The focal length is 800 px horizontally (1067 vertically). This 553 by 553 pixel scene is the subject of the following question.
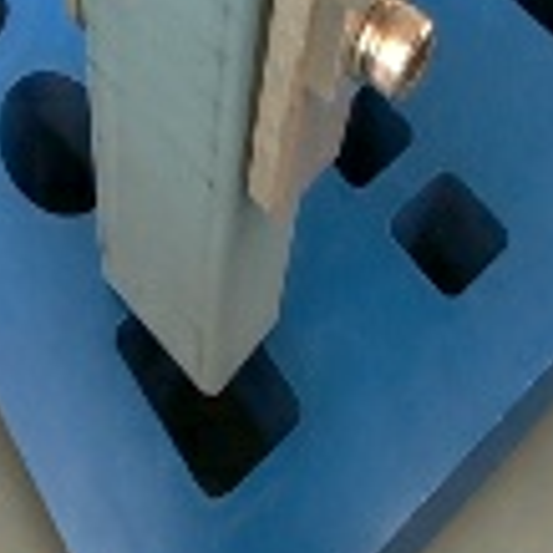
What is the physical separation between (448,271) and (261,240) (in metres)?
0.105

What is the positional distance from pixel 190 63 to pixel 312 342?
85mm

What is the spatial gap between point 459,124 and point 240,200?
10.4 cm

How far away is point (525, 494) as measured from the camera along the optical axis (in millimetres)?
239

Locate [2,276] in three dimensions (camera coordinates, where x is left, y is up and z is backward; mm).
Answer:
(73, 0, -204)

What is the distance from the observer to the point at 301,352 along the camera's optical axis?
19.8cm

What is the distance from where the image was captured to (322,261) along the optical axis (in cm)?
20.9

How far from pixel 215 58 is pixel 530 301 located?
0.373ft

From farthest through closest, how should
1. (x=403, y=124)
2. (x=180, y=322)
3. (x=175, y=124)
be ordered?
(x=403, y=124) > (x=180, y=322) > (x=175, y=124)

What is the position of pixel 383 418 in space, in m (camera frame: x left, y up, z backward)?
(-0.024, -0.025, -0.193)

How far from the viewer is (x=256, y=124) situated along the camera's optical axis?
0.427 ft

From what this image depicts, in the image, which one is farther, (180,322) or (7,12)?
(7,12)

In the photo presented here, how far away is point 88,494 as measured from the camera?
0.182 m

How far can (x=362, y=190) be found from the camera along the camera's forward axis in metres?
0.218

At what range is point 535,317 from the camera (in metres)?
0.205

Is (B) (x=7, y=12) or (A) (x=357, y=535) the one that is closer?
(A) (x=357, y=535)

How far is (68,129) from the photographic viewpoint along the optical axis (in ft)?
0.823

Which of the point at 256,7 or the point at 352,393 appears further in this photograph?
the point at 352,393

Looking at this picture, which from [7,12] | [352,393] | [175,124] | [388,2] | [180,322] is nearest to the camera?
[388,2]

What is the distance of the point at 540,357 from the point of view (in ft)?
0.658

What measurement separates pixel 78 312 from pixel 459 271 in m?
0.111

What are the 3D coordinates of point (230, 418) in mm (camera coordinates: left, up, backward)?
(14, -32, -245)

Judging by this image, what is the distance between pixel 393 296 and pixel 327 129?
7.8cm
